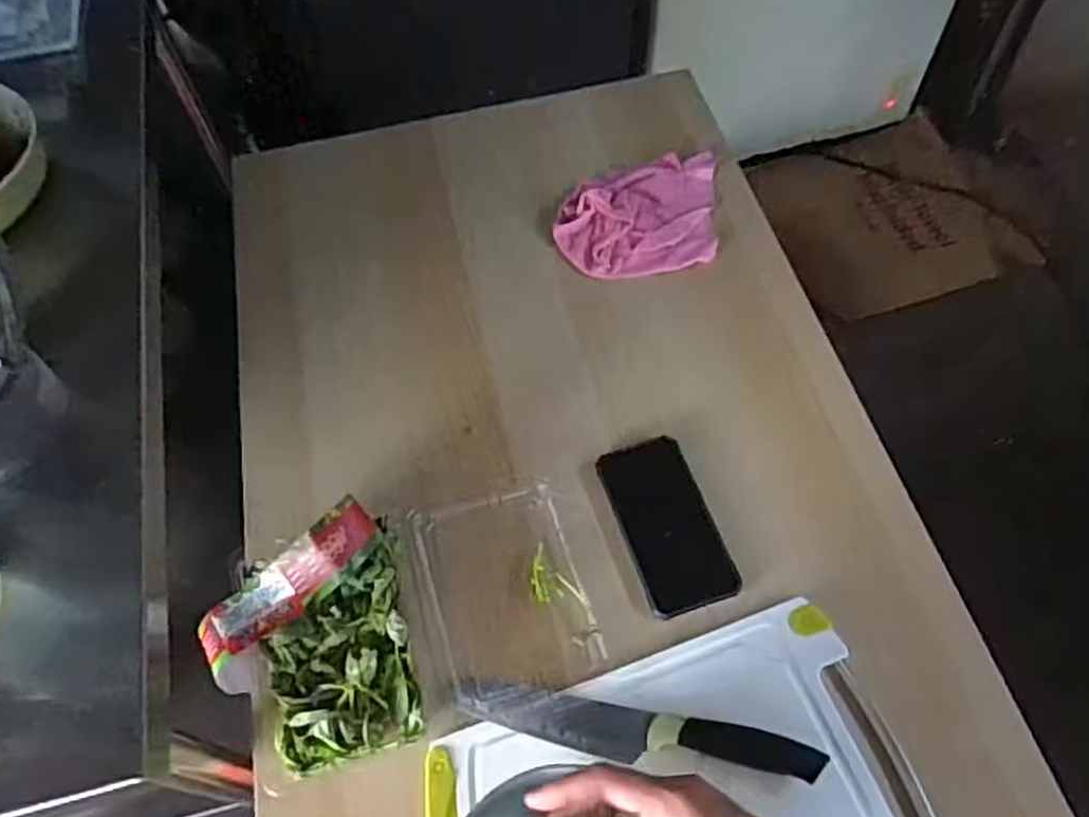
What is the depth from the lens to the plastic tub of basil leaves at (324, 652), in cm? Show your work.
Opposite edges: (272, 556), (411, 740)
Real size across the line of sight ~ 18.3 cm
Size in the image = sqrt((411 - 272)**2 + (740 - 556)**2) = 231 px
Focal length ~ 770 px
Distance = focal length * real size / size in the image = 770 * 18.3 / 231 = 61.0 cm
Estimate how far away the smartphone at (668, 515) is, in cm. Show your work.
Opposite edges: (635, 444), (701, 607)
Real size across the line of sight ~ 15.8 cm
Size in the image = sqrt((701 - 635)**2 + (607 - 444)**2) = 176 px
Distance = focal length * real size / size in the image = 770 * 15.8 / 176 = 69.1 cm
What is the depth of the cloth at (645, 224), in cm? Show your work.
Opposite edges: (551, 226), (717, 226)
Real size across the line of sight ~ 19.0 cm
Size in the image = 717 - 551 = 166 px
Distance = focal length * real size / size in the image = 770 * 19.0 / 166 = 88.1 cm
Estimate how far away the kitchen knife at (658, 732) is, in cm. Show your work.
Opposite edges: (454, 701), (824, 770)
Real size across the line of sight ~ 29.1 cm
Size in the image = sqrt((824 - 454)**2 + (770 - 701)**2) = 376 px
Distance = focal length * real size / size in the image = 770 * 29.1 / 376 = 59.6 cm
